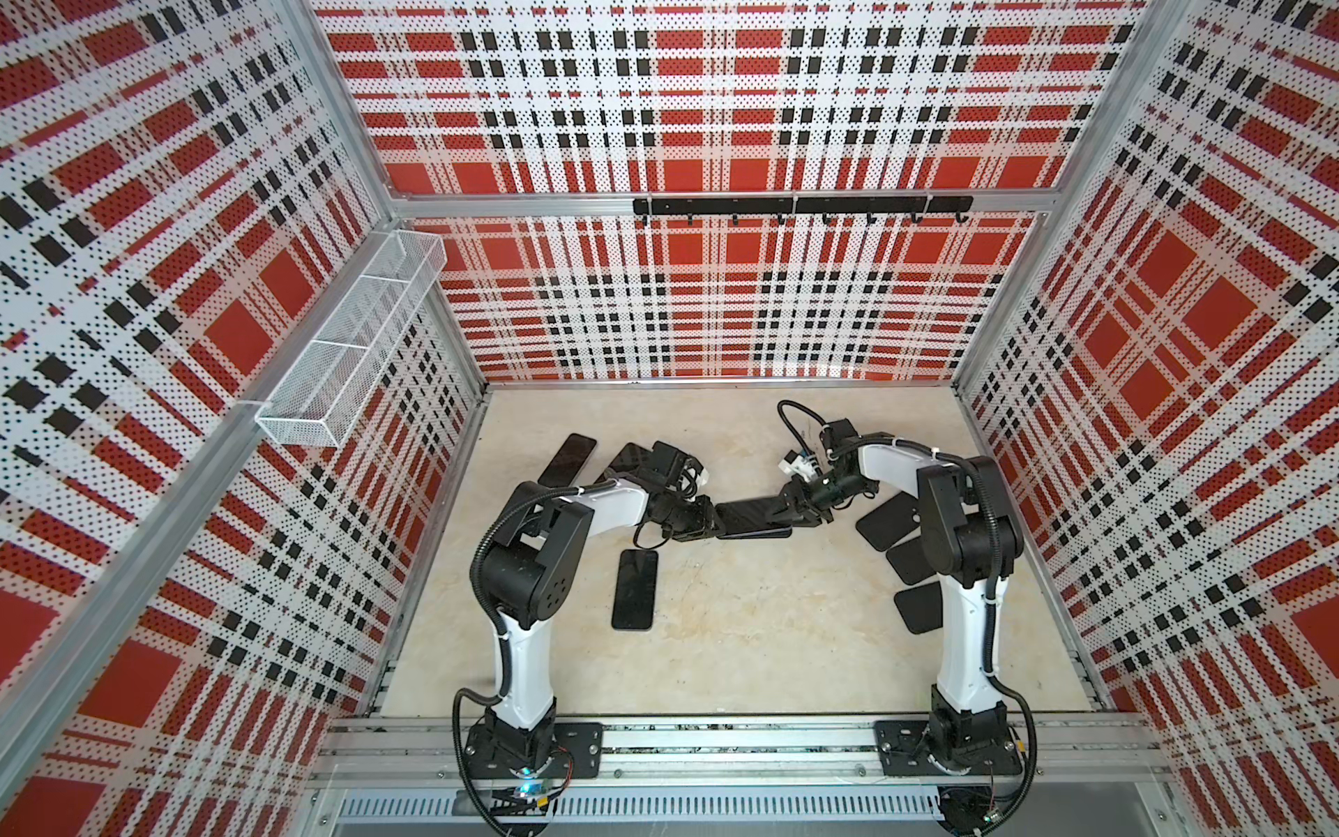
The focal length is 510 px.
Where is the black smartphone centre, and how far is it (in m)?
(633, 609), 0.883 m
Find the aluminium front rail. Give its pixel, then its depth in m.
(703, 769), 0.741 m
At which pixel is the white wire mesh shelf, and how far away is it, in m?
(316, 402), 0.692 m
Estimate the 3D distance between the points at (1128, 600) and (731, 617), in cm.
62.3
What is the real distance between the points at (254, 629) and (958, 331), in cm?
135.9
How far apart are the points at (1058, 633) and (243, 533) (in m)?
1.230
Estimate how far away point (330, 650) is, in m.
0.778
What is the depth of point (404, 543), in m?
0.981
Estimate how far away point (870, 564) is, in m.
0.940
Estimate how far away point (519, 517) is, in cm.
55.1
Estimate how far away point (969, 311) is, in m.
1.123
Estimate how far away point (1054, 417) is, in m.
0.964
